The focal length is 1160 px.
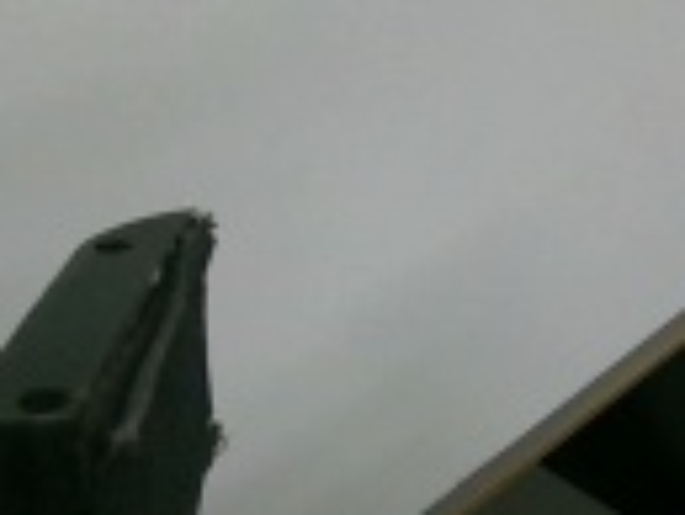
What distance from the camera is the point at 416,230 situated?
0.18m

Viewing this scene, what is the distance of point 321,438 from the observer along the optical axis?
15.9cm

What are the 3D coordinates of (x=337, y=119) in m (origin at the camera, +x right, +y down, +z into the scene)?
(-0.001, -0.023, 0.189)

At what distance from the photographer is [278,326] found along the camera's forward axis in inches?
6.57

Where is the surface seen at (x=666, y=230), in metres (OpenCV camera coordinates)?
(0.054, -0.004, 0.191)

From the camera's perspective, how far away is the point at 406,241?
0.589ft

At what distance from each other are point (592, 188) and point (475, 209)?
0.074 ft

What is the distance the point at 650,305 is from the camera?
182 millimetres

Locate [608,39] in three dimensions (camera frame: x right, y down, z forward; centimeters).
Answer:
(5.0, -4.1, 21.2)

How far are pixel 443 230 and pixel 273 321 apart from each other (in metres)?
0.03

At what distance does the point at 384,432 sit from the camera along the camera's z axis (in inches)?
6.35

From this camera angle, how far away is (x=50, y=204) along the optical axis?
0.17m

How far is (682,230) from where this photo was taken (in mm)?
192

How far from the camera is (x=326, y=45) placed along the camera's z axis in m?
0.20

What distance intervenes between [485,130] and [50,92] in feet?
0.23
